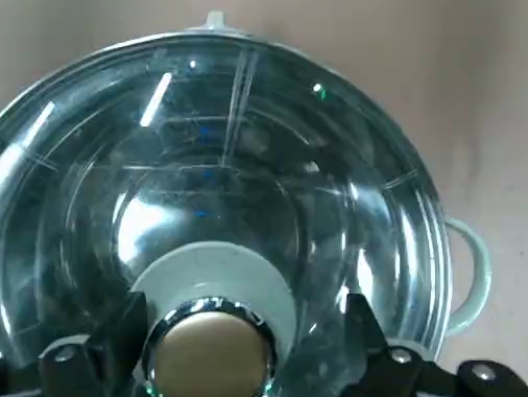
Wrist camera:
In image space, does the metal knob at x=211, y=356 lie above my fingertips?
no
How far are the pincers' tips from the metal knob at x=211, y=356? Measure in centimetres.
about 2.8 cm
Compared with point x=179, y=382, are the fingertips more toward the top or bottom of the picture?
top
